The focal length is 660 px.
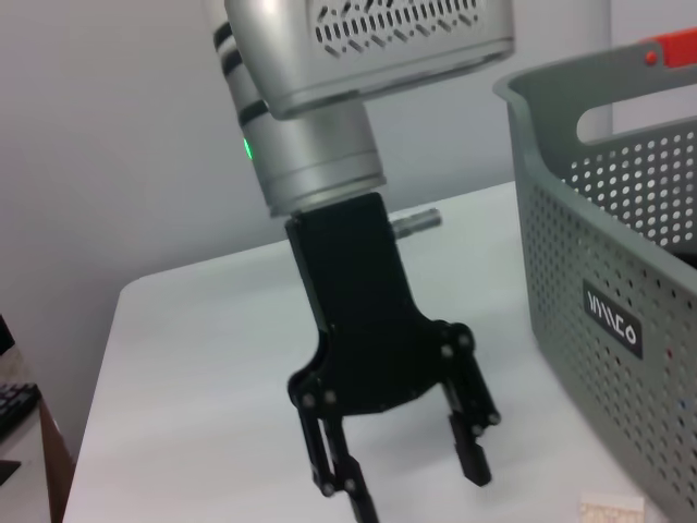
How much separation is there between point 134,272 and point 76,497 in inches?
14.26

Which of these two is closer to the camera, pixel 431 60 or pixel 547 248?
pixel 431 60

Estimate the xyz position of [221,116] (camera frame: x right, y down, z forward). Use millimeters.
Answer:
(-142, -160, 708)

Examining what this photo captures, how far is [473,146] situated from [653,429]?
524 millimetres

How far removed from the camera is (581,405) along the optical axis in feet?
1.343

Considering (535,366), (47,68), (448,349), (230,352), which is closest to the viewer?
(448,349)

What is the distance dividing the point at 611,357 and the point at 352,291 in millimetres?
146

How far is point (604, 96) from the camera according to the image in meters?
0.462

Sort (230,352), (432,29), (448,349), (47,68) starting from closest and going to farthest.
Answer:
(432,29) < (448,349) < (230,352) < (47,68)

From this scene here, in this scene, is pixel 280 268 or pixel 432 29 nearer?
pixel 432 29

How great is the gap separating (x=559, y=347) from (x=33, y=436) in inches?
29.66

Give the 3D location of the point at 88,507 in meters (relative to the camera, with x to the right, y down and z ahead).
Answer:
(-0.174, 0.158, 0.435)

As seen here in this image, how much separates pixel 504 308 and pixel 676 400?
0.251 m

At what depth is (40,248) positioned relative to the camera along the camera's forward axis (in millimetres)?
741

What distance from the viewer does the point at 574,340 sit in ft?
1.282

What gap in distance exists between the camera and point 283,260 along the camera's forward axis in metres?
0.704

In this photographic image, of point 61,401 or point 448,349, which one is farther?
point 61,401

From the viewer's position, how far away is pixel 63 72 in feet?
2.187

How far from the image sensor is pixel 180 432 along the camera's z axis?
48.6 cm

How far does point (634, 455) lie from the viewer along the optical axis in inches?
13.68

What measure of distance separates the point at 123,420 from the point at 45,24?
1.302 feet

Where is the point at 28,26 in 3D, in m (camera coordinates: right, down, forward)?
(-0.316, -0.231, 0.644)

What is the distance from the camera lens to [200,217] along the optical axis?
754mm
